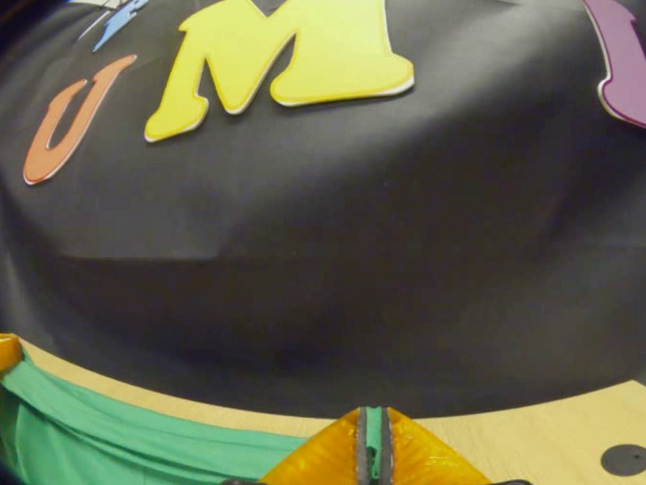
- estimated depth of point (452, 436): 20.6 cm
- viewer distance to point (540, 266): 24.0 cm
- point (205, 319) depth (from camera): 29.8 cm
